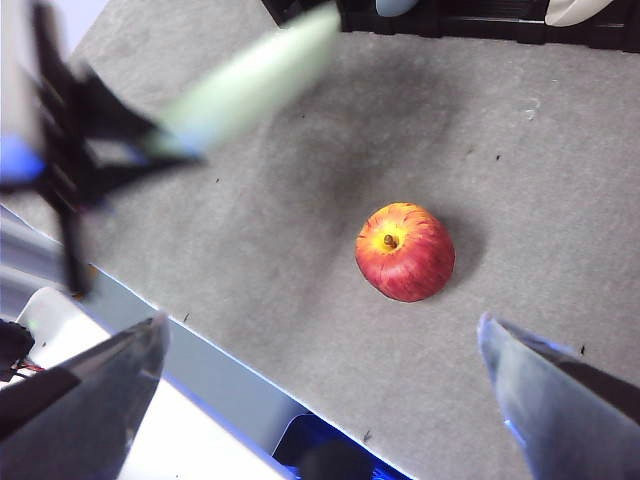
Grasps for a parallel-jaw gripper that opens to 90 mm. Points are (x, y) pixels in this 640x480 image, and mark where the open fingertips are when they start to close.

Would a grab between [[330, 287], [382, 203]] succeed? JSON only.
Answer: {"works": false, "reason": "slips"}

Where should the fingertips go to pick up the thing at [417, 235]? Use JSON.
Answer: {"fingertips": [[360, 291], [455, 221]]}

